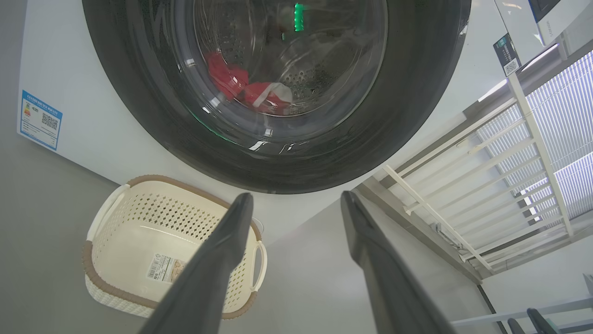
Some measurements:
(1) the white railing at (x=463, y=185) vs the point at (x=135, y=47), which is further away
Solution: The white railing at (x=463, y=185).
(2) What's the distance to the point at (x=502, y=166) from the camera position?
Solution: Roughly 1524 mm.
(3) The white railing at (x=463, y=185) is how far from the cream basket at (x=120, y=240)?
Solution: Roughly 2016 mm.
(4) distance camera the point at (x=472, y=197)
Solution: Roughly 1715 mm.
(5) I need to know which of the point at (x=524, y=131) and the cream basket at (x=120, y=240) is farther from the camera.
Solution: The point at (x=524, y=131).
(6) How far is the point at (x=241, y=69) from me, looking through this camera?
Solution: Roughly 413 mm.
